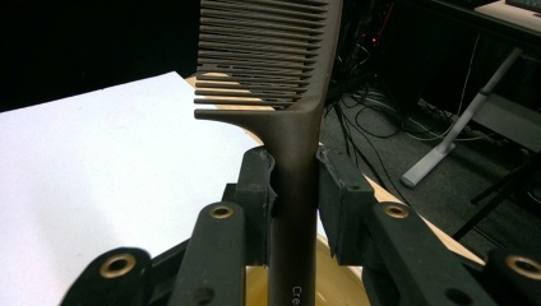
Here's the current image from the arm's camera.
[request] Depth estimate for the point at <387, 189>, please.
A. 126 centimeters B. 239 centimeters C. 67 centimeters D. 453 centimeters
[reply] A
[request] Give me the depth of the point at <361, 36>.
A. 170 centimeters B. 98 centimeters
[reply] A
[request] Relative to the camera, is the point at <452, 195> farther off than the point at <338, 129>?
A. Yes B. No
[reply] B
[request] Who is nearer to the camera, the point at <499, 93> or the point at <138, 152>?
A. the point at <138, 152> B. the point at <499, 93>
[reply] A
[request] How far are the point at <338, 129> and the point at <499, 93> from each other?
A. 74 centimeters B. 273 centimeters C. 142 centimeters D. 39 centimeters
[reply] A
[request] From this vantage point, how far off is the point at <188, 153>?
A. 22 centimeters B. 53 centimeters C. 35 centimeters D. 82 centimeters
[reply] C
